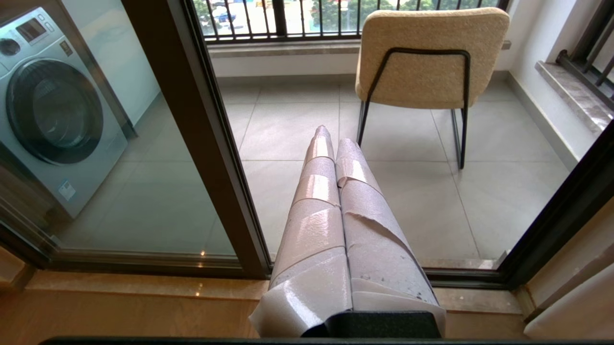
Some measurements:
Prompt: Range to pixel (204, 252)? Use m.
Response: The depth is 1.186 m.

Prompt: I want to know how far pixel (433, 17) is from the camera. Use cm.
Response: I'd estimate 112.3 cm.

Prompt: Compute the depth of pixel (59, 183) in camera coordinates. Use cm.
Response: Estimated at 93.8 cm.

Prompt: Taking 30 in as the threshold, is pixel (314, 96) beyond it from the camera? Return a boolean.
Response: true

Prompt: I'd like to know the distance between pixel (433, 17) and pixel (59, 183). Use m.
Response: Just about 1.364 m.

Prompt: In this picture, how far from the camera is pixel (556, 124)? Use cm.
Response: That's 169.0 cm.

